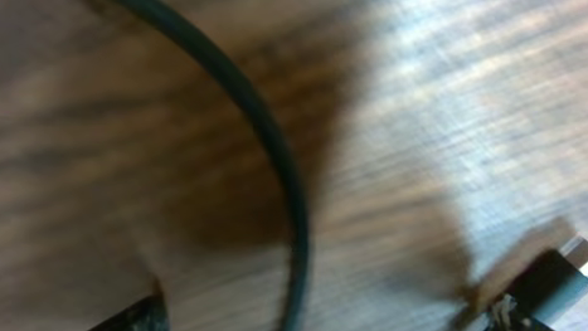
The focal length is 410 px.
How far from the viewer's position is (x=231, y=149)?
3.33 inches

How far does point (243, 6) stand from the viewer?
75 mm

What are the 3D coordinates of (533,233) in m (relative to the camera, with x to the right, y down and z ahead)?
(0.058, 0.016, 0.093)

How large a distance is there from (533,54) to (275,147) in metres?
0.055

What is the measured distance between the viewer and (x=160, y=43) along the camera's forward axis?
78 mm

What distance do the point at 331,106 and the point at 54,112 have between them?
0.172 ft

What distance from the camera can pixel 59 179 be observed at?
0.284 feet

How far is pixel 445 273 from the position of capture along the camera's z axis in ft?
0.316

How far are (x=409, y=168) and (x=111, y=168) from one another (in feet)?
0.201

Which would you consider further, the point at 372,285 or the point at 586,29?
the point at 372,285

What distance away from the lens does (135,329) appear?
3.25 inches

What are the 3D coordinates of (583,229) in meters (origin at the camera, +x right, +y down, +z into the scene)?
(0.071, 0.016, 0.092)

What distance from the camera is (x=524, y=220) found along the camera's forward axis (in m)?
0.091

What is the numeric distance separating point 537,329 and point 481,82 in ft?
0.162

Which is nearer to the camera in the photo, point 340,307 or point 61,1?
point 61,1

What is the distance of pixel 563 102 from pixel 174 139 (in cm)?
8.1

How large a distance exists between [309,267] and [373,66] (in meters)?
0.047

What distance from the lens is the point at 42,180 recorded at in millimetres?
86

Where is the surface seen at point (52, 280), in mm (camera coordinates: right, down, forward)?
(-53, 25, 95)

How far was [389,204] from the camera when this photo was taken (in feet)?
0.293
